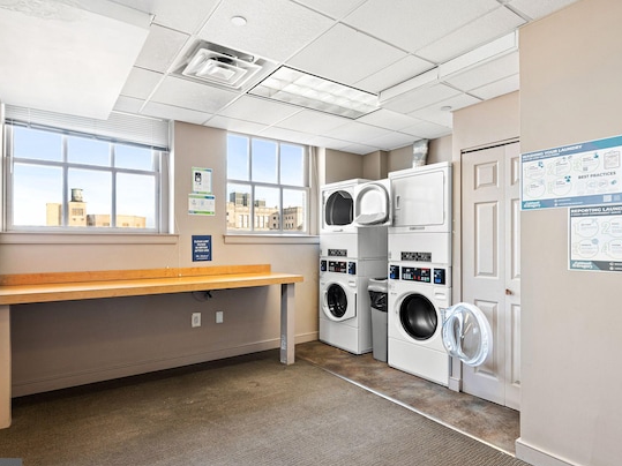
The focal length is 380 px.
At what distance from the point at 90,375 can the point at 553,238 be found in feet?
12.8

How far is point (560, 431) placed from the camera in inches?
84.3

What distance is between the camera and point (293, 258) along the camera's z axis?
16.0ft

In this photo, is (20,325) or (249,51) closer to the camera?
(249,51)

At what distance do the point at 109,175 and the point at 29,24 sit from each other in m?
1.89

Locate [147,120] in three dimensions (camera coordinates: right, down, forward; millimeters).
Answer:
(-1673, -1147, 3944)

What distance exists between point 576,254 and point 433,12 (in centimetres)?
156

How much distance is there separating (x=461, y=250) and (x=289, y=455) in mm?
2189

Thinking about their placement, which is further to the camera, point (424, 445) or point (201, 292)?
point (201, 292)

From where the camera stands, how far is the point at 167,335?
156 inches

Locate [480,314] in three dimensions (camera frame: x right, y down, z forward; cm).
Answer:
(137, 66, 311)

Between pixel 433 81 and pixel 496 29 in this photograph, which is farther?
pixel 433 81

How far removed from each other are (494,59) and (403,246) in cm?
186

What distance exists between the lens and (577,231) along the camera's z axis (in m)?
2.09

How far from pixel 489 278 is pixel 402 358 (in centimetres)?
123

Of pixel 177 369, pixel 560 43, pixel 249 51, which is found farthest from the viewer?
pixel 177 369

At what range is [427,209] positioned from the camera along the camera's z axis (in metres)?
3.64

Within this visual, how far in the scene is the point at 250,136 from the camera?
4.68 m

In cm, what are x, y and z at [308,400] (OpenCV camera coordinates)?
(-2, 138, 314)

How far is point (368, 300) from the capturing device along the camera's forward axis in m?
4.44

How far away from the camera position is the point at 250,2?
6.95ft

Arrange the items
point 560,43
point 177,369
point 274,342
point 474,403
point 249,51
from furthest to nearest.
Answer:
point 274,342 > point 177,369 > point 474,403 > point 249,51 > point 560,43

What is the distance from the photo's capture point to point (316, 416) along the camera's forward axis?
2.85m
